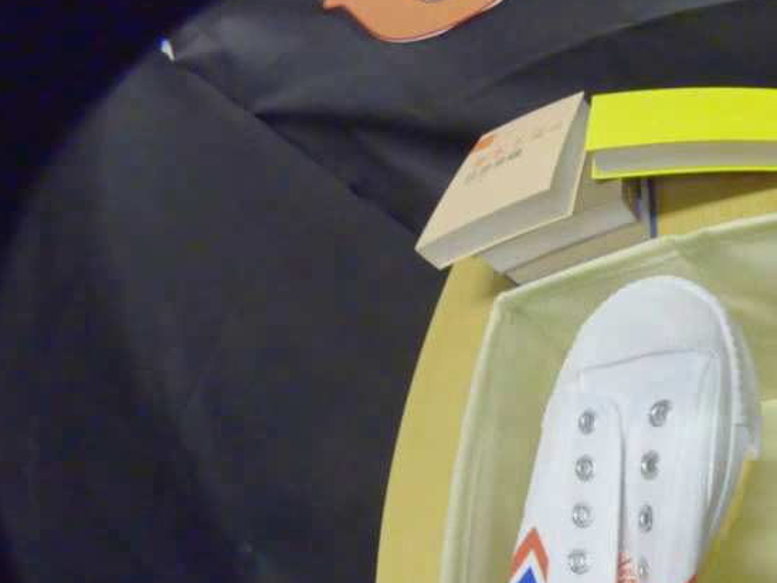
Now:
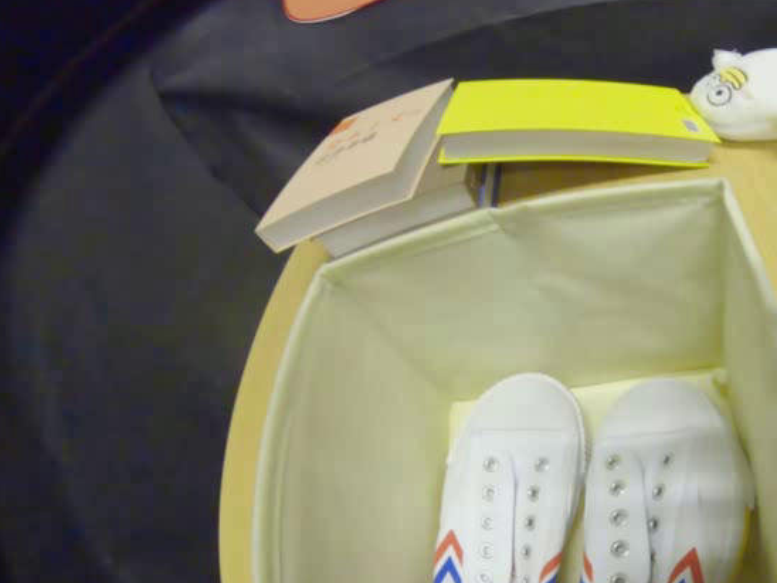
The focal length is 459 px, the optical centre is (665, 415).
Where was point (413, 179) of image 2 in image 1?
[569, 196]
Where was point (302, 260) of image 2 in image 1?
[463, 276]
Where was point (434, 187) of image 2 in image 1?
[592, 204]
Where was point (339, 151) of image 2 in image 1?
[486, 168]
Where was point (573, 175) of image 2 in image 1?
[726, 185]
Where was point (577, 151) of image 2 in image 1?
[729, 161]
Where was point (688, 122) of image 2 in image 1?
out of view
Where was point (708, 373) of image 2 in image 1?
out of view
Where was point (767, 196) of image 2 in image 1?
out of view
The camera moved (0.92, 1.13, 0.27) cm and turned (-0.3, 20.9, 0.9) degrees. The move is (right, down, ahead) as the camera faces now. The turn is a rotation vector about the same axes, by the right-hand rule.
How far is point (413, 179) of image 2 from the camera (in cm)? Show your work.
Match in image 1: (569, 196)
Lens distortion: too large to triangulate
Estimated depth ~ 28.9 cm
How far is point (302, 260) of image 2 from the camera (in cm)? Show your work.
Match in image 1: (463, 276)
Lens distortion: too large to triangulate
Estimated depth ~ 45.0 cm
